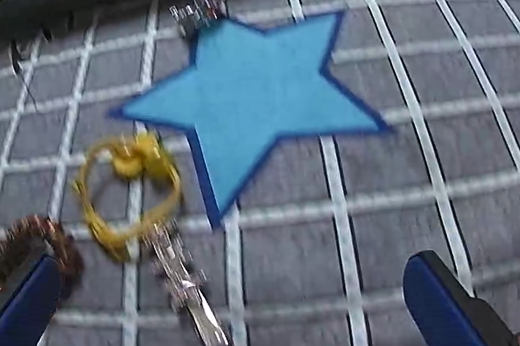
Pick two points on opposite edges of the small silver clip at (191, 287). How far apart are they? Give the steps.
Physical size ~ 1.6 cm
Edges: (169, 298), (206, 280)
Size in pixels = sqrt((206 - 169)**2 + (298 - 280)**2) = 41 px
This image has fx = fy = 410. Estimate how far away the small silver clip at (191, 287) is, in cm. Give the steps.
Depth = focal length * physical size / size in pixels = 410 * 1.6 / 41 = 16.0 cm
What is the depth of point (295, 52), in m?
0.20
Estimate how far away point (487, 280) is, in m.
0.12
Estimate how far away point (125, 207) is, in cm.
17.6
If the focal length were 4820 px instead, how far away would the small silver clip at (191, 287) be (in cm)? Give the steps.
Depth = focal length * physical size / size in pixels = 4820 * 1.6 / 41 = 188.1 cm
